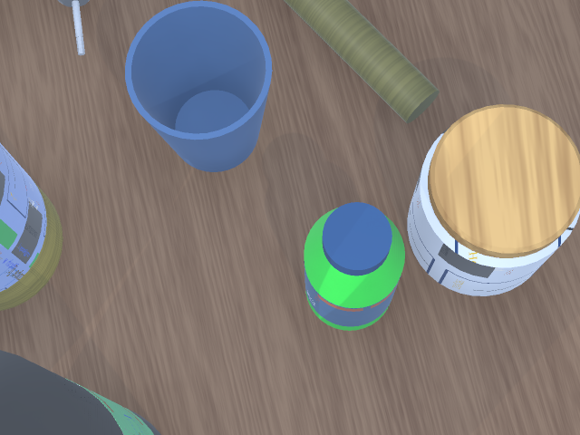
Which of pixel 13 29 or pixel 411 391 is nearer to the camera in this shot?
pixel 411 391

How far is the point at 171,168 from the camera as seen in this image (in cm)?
64.8

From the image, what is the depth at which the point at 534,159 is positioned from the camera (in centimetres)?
53.7

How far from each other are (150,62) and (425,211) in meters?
0.156

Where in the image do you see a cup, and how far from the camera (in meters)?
(201,82), 0.643 meters

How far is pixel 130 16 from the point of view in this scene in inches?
26.36

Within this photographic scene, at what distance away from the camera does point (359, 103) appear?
2.148 feet

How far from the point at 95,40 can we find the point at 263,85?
0.490 ft

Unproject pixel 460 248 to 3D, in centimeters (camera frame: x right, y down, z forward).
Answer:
(7.9, 1.4, 54.6)

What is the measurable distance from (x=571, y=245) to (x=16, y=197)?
11.47 inches

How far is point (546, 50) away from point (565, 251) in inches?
4.51

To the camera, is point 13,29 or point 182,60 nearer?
point 182,60

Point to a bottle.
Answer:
(352, 265)

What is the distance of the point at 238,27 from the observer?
0.576 meters

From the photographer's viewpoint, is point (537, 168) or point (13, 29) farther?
point (13, 29)

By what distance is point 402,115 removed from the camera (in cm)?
63.6

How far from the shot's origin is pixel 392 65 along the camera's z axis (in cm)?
63.2

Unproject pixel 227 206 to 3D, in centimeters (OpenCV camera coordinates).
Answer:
(-3.4, -0.6, 64.3)

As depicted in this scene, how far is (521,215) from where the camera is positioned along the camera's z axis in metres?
0.531
